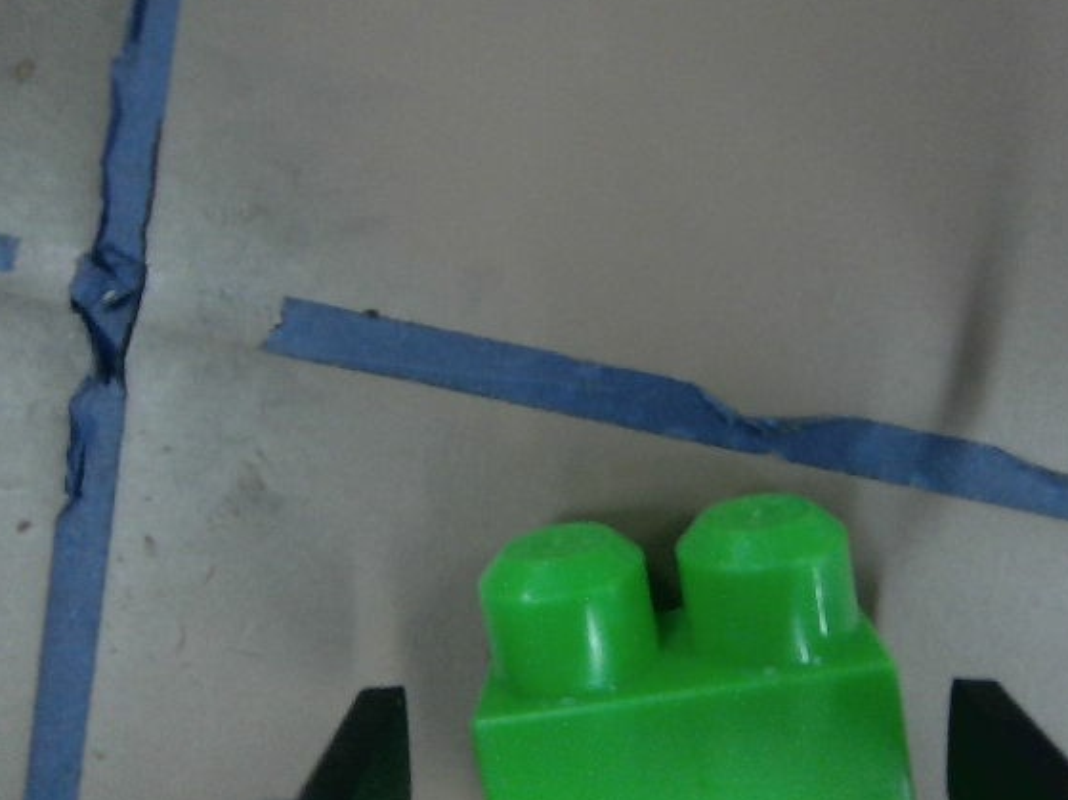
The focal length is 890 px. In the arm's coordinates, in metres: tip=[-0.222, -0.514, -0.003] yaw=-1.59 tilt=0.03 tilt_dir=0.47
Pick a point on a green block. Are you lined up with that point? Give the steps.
Green block: pixel (732, 716)
Where the gripper would land: (673, 703)
Gap right in the image ≈ 0.007 m
Gap up in the image ≈ 0.012 m
Image right, in the arm's axes = (cos(yaw), sin(yaw)) = (cos(-1.59), sin(-1.59)) = (-0.019, -1.000)
Image up, in the arm's axes = (-sin(yaw), cos(yaw)) = (1.000, -0.019)
Move = gap right × image right + gap up × image up = 0.007 × (-0.019, -1.000) + 0.012 × (1.000, -0.019) = (0.012, -0.007) m
New position = tip + move = (-0.222, -0.514) + (0.012, -0.007) = (-0.210, -0.521) m
Length of the move = √(0.012² + (-0.007)²) = 0.014 m
Lined up (within 0.02 m)? 0.014 < 0.02, so yes
